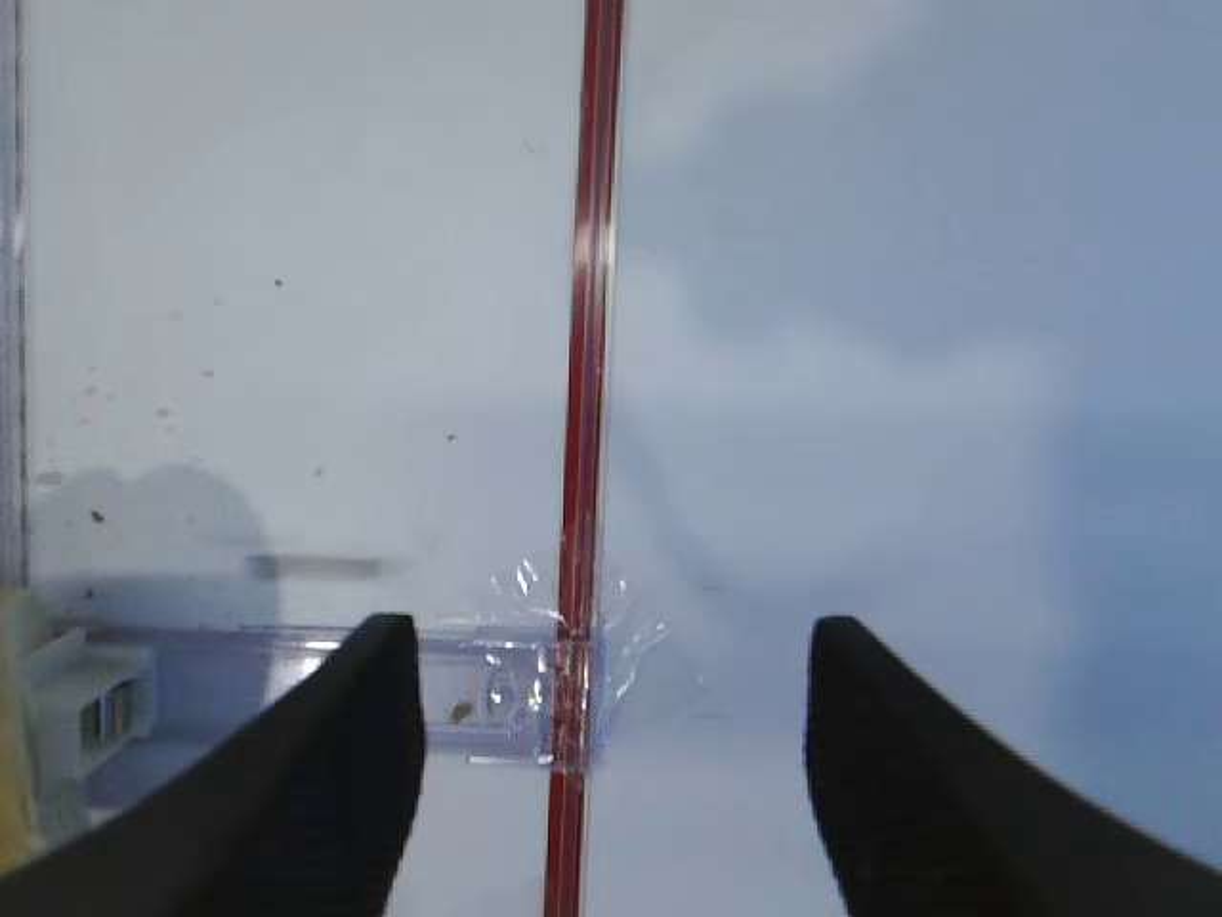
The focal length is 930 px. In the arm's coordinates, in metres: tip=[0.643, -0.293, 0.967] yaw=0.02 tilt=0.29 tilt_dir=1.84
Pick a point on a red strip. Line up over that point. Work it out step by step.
Red strip: at (579, 501)
Spot straight below the gripper: (650, 488)
Offset right in the image ≈ -0.021 m
Offset up in the image ≈ -0.005 m
Image right, in the arm's axes = (cos(yaw), sin(yaw)) = (cos(0.02), sin(0.02)) = (1.000, 0.020)
Image up, in the arm's axes = (-sin(yaw), cos(yaw)) = (-0.020, 1.000)
Move = offset right × image right + offset up × image up = -0.021 × (1.000, 0.020) + (-0.005) × (-0.020, 1.000) = (-0.021, -0.005) m
Goal = tip + move = (0.643, -0.293) + (-0.021, -0.005) = (0.622, -0.298) m
Distance to move = √((-0.021)² + (-0.005)²) = 0.022 m
Already lined up (within 0.02 m)? 0.022 ≥ 0.02, so no
